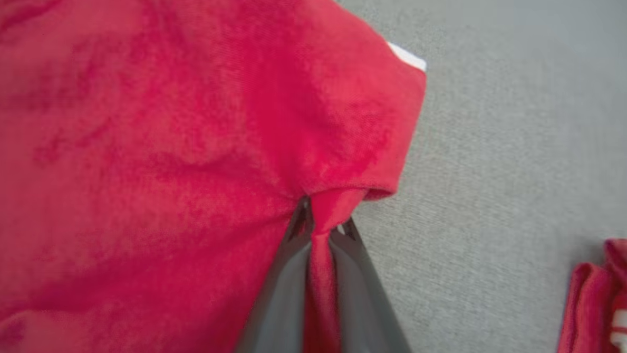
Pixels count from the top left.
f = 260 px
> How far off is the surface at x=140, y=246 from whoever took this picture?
Approx. 10.0 centimeters.
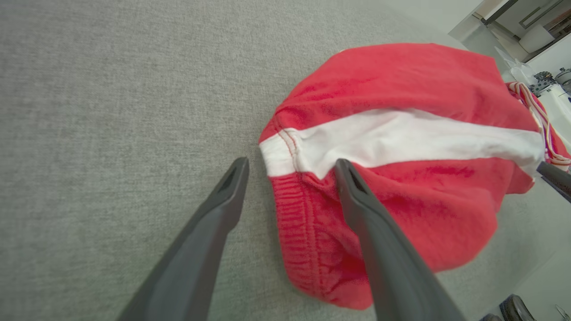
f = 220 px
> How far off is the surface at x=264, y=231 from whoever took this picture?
Approx. 11.4 centimeters.
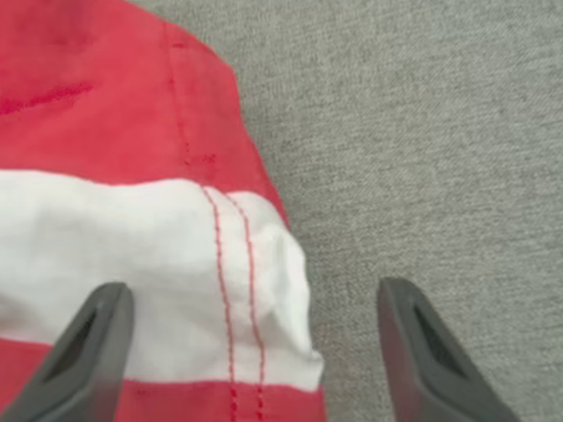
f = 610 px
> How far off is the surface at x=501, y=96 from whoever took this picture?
Approx. 16.0 centimeters.
